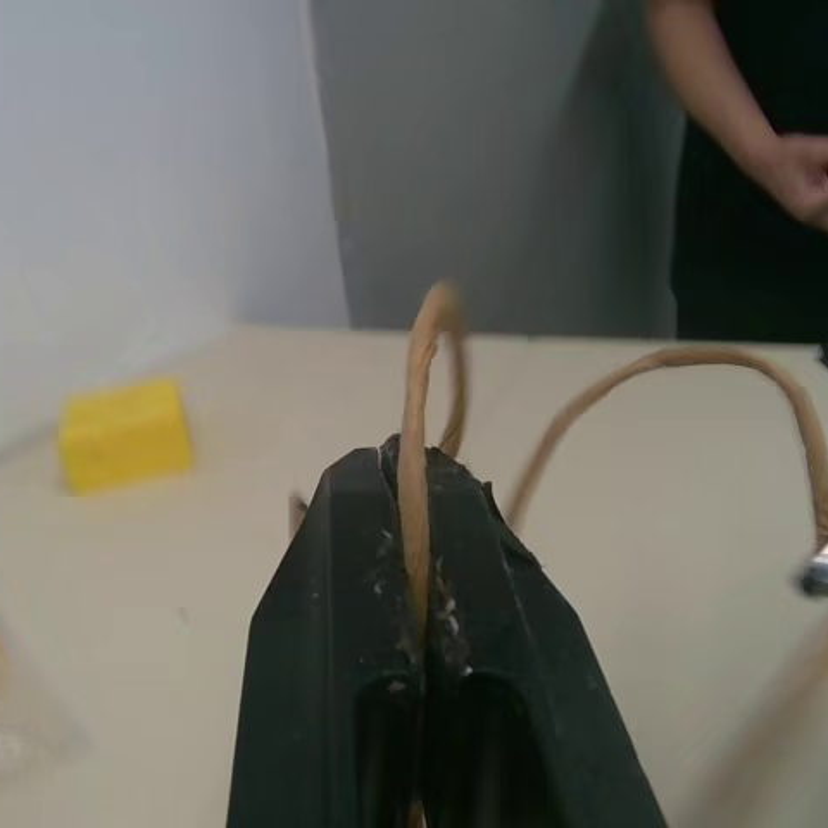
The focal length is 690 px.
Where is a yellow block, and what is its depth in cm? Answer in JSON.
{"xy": [125, 435], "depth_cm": 53.5}
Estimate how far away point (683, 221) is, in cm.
87.3
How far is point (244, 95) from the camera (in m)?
0.835
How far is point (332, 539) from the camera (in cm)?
6.9
